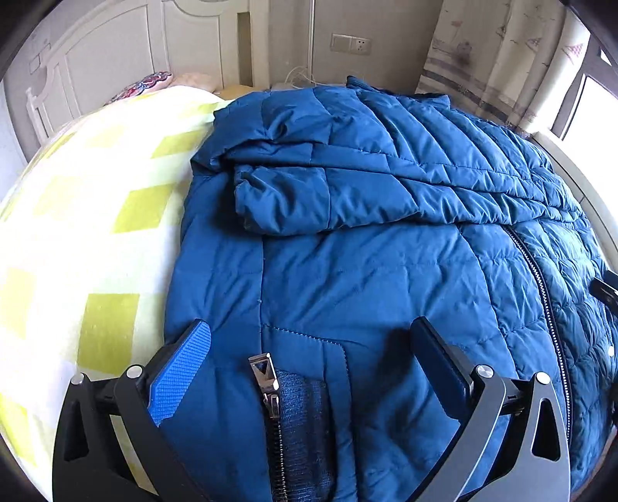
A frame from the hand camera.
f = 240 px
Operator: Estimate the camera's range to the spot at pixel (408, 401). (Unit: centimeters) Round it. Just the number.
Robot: 8
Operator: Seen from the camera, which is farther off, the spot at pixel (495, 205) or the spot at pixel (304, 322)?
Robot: spot at pixel (495, 205)
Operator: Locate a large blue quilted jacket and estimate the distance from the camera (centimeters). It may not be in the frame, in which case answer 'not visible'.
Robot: (386, 251), 13 centimeters
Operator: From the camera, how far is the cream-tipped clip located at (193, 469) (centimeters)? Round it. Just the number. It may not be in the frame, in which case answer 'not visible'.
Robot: not visible
